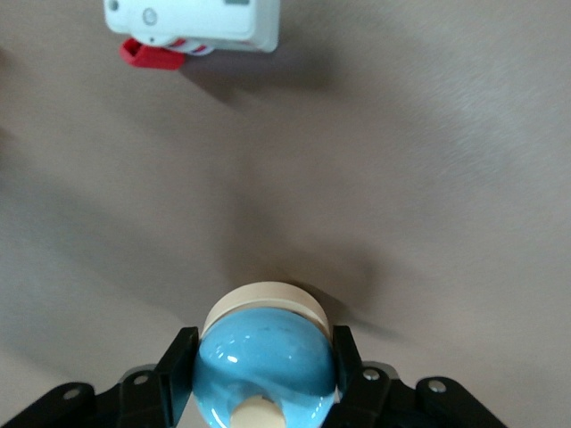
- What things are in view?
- In view are two black gripper fingers, a shiny blue and cream rounded object, a white object with a red part, and a plain pale surface.
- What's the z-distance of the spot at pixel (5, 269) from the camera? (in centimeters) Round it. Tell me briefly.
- Close to 18 centimetres.
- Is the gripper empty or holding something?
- The gripper appears to have a rounded object between its fingers.
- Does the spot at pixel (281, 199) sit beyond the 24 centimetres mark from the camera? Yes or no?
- no
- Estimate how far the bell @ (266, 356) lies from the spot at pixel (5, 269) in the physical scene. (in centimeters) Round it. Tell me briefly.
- About 15 centimetres apart.
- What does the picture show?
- A black gripper is around a glossy blue, rounded object with cream parts, above a plain pale surface with a white and red item at the top edge.
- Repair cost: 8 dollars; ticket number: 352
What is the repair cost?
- The repair cost is 8 dollars.
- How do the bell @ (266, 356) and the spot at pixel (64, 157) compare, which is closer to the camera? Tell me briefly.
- The bell @ (266, 356) is closer to the camera.
